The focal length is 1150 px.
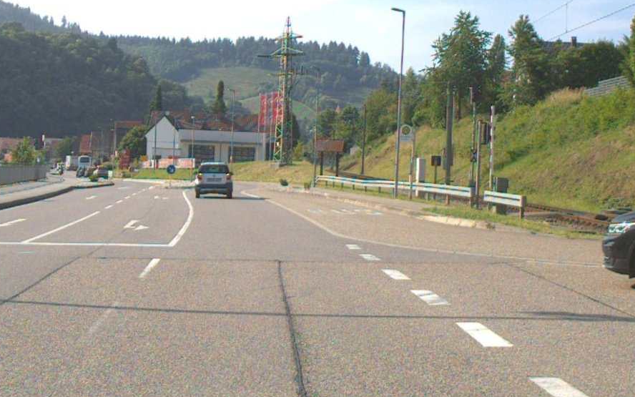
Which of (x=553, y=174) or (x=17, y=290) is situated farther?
(x=553, y=174)

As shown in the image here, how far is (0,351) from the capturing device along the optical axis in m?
9.30

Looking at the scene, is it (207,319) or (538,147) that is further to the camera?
(538,147)

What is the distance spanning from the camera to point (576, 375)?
8938 mm

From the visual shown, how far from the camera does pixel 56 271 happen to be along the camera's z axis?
1640 cm

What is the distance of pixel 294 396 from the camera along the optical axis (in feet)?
25.7

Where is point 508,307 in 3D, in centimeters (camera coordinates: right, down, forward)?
(211, 116, 1296)

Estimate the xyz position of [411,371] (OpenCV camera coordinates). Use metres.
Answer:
(0.71, 1.25, 8.81)

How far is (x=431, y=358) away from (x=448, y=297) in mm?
4345

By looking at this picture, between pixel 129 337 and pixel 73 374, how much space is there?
1.89 metres

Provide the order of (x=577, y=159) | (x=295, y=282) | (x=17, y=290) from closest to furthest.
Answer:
(x=17, y=290)
(x=295, y=282)
(x=577, y=159)

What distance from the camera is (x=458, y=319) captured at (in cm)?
1197

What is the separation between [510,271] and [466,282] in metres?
1.98

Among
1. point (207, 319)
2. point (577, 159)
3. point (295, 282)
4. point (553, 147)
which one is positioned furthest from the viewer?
point (553, 147)

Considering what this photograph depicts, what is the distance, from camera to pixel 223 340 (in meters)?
10.3

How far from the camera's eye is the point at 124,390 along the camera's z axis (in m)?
7.91

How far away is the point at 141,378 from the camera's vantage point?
329 inches

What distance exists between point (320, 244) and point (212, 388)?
1501 cm

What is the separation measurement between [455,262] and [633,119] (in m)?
43.8

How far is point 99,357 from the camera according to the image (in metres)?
9.19

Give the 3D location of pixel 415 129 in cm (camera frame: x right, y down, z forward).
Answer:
(418, -280, 4972)

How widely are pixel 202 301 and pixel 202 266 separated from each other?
4.45m
